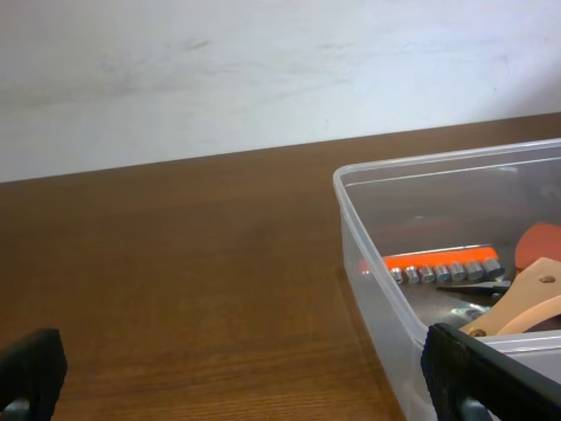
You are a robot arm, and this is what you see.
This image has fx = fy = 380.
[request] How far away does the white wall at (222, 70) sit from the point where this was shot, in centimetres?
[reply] 55.4 centimetres.
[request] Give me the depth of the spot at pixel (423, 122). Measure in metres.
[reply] 0.639 metres.
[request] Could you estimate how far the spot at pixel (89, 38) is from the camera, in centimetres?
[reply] 50.6 centimetres.
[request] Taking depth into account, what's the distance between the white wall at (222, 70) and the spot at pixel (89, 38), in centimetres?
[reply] 19.1 centimetres.
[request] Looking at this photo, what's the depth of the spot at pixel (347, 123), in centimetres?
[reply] 62.2 centimetres.
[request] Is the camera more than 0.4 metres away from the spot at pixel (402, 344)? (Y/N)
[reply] N.
